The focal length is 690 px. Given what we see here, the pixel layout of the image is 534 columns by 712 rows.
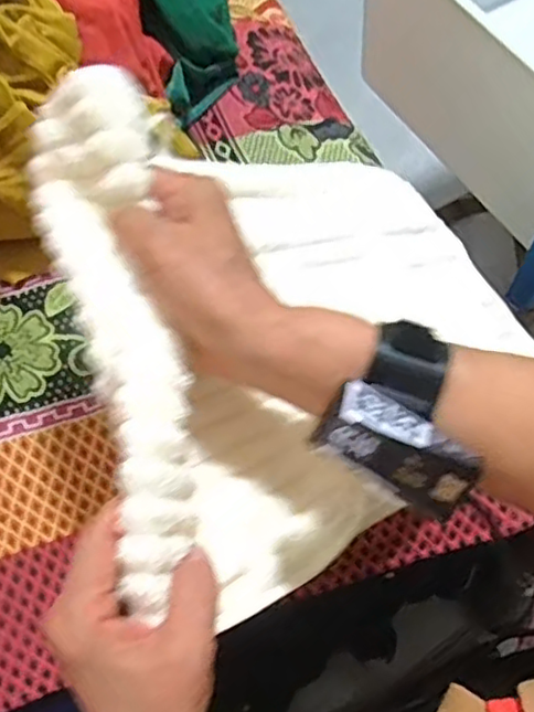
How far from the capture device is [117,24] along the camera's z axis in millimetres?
577

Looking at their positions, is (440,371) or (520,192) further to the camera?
(520,192)

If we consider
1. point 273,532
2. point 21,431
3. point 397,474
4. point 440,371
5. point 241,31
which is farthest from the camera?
point 241,31

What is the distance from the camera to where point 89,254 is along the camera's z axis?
0.36 m

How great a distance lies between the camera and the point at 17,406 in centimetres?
51.3

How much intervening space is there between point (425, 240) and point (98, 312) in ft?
1.10

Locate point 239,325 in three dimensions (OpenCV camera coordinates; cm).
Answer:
(-1.2, -1.2, 31.1)

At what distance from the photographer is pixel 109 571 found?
0.973ft

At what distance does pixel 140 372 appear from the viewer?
0.32 meters

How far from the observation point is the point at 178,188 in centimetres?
34.1

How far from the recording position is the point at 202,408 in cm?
38.4

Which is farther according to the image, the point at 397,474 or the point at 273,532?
the point at 273,532

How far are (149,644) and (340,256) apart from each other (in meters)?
0.33

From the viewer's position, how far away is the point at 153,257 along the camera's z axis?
12.92 inches

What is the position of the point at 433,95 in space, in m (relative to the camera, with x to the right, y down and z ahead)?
(0.176, -0.267, 0.769)

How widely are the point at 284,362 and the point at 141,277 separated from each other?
3.14 inches

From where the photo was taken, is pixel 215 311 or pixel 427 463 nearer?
pixel 427 463

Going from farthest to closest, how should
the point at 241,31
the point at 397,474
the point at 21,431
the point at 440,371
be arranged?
the point at 241,31 → the point at 21,431 → the point at 440,371 → the point at 397,474

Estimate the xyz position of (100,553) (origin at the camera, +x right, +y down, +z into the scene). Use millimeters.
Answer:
(-73, 88, 298)

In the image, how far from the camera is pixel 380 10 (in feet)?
2.54

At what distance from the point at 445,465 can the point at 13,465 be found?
13.40 inches

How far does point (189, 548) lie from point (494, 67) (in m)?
0.57

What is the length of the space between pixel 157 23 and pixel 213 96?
7.9 cm
